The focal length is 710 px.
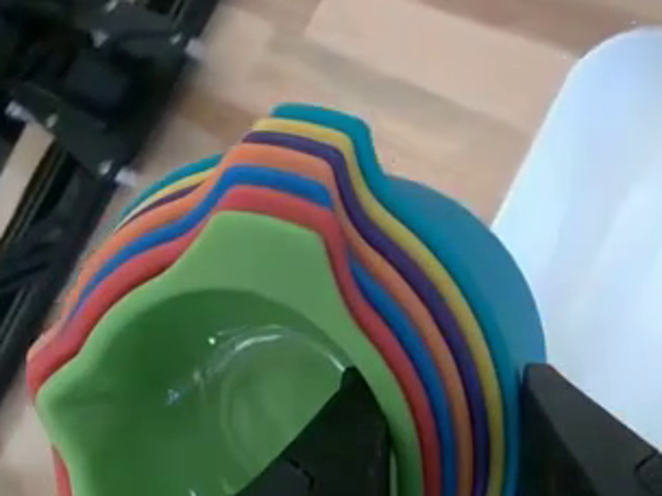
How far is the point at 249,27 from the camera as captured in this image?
1.656 ft

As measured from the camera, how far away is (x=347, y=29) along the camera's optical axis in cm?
44.2

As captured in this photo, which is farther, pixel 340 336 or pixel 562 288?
pixel 562 288

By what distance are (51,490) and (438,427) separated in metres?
0.482

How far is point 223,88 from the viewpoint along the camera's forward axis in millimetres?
503

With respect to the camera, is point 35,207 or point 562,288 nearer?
point 562,288

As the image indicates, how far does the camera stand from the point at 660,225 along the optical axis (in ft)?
0.935

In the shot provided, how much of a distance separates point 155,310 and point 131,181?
453mm

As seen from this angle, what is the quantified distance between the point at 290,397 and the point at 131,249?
0.109 ft

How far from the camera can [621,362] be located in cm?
27.9

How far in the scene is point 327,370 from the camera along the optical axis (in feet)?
0.347

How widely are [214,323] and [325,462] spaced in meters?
0.042

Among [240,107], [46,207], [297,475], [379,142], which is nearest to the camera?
[297,475]

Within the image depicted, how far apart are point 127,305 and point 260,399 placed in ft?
0.086

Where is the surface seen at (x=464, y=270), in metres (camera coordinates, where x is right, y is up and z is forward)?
(0.018, -0.003, 0.095)

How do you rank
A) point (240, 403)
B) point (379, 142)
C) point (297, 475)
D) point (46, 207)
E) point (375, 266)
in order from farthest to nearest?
1. point (46, 207)
2. point (379, 142)
3. point (240, 403)
4. point (375, 266)
5. point (297, 475)

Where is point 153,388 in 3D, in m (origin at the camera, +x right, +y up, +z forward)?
(-0.029, -0.023, 0.114)

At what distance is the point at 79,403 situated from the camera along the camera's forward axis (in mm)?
110

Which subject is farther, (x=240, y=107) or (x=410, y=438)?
(x=240, y=107)

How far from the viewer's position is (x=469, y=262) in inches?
3.81

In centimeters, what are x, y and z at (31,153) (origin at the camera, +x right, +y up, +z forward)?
(-25.7, 8.1, 61.8)

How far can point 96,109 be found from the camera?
1.729ft
